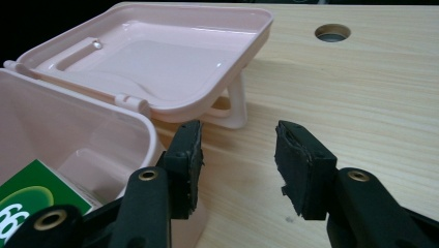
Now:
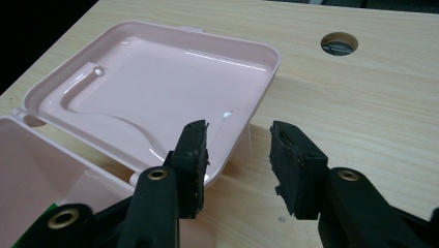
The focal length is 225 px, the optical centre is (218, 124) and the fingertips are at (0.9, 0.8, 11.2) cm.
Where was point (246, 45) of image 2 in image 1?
[240, 12]
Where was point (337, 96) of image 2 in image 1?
[332, 75]
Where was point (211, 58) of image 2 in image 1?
[207, 30]
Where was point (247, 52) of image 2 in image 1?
[241, 19]
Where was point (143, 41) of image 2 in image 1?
[144, 24]
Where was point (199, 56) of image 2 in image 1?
[195, 30]
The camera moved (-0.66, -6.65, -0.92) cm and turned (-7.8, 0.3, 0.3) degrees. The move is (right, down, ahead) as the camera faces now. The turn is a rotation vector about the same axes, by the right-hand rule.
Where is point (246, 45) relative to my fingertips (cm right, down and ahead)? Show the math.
Match in image 1: (240, 12)
Lens distortion: small
With the camera's turn undone = (240, 12) rotated by (7.8, -0.3, -0.3) degrees = (240, -29)
Parallax in y = -29 - 45 = -74 px
Pixels from centre = -29 - 124 = -153 px
Depth = (focal length · move down - pixels from centre · move ahead) / parallax = (225 · (-6.65) - (-153) · (-0.92)) / (-74) = (-1496.25 - 140.76) / (-74) = -1637.01 / (-74) = 22.1 cm
Right of the camera = (x - centre x) · depth / focal length = (246 - 218) · 22.1 / 225 = 2.8 cm
Down from the camera = (y - centre y) · depth / focal length = (45 - 124) · 22.1 / 225 = -7.8 cm
From the fingertips = (right, down, depth) - fingertips = (2.8, -7.8, 22.1) - (0.9, 0.8, 11.2) = (1.9, -8.6, 10.9) cm
Would closing now pinch that exact spot? no
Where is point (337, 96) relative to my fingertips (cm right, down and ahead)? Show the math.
Match in image 1: (332, 75)
Lens distortion: small
With the camera's turn undone = (332, 75) rotated by (7.8, -0.3, -0.3) degrees = (335, 41)
Parallax in y = 41 - 96 = -55 px
Pixels from centre = 41 - 124 = -83 px
Depth = (focal length · move down - pixels from centre · move ahead) / parallax = (225 · (-6.65) - (-83) · (-0.92)) / (-55) = (-1496.25 - 76.36) / (-55) = -1572.61 / (-55) = 28.6 cm
Right of the camera = (x - centre x) · depth / focal length = (337 - 218) · 28.6 / 225 = 15.1 cm
Down from the camera = (y - centre y) · depth / focal length = (96 - 124) · 28.6 / 225 = -3.6 cm
From the fingertips = (right, down, depth) - fingertips = (15.1, -3.6, 28.6) - (0.9, 0.8, 11.2) = (14.2, -4.4, 17.4) cm
Would closing now pinch that exact spot? no
